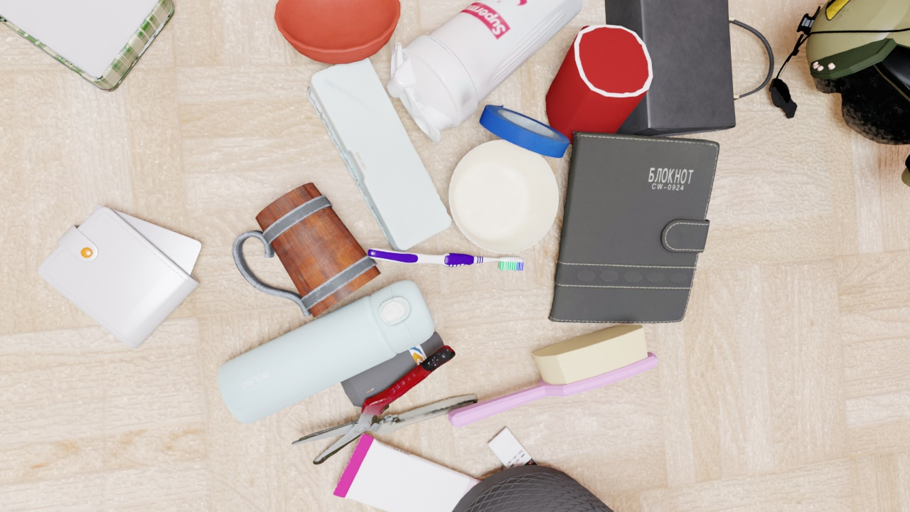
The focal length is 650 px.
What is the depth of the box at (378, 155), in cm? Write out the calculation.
Edges: (332, 65), (424, 241)
Actual size parallel to the image plane ≈ 20.3 cm
Size in the image = √((424 − 332)² + (241 − 65)²) = 199 px
Depth = focal length × actual size / size in the image = 650 × 20.3 / 199 = 66.3 cm
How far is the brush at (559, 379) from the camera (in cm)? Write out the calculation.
Edges: (447, 417), (655, 355)
Actual size parallel to the image plane ≈ 22.8 cm
Size in the image = √((655 − 447)² + (417 − 355)²) = 217 px
Depth = focal length × actual size / size in the image = 650 × 22.8 / 217 = 68.3 cm
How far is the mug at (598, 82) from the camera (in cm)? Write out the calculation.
Edges: (601, 24), (601, 132)
Actual size parallel to the image plane ≈ 11.3 cm
Size in the image = 132 − 24 = 108 px
Depth = focal length × actual size / size in the image = 650 × 11.3 / 108 = 68.0 cm
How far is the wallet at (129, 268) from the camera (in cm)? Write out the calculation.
Edges: (72, 227), (176, 308)
Actual size parallel to the image plane ≈ 12.6 cm
Size in the image = √((176 − 72)² + (308 − 227)²) = 132 px
Depth = focal length × actual size / size in the image = 650 × 12.6 / 132 = 62.0 cm
